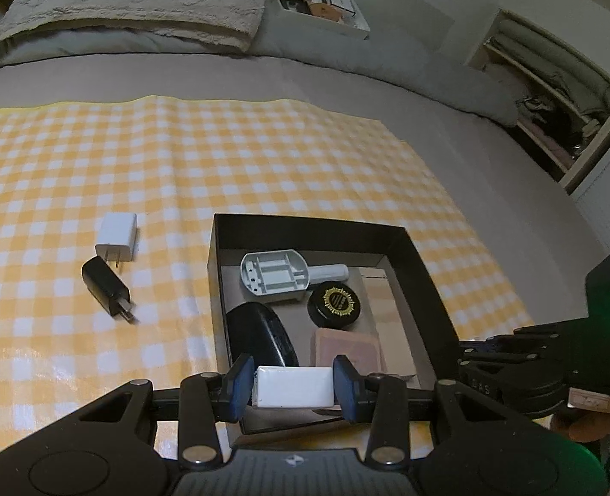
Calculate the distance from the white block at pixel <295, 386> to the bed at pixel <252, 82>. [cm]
approx. 69.4 cm
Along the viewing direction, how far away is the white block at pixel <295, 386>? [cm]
approx. 13.1 cm
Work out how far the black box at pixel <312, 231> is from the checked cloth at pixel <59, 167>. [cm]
approx. 33.6 cm
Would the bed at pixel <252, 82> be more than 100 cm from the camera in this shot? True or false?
false
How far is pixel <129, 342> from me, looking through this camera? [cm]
approx. 22.2 cm
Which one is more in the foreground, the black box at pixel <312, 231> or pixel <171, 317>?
pixel <171, 317>
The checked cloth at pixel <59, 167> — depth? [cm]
approx. 31.4 cm
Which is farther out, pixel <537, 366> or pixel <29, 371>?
pixel <29, 371>
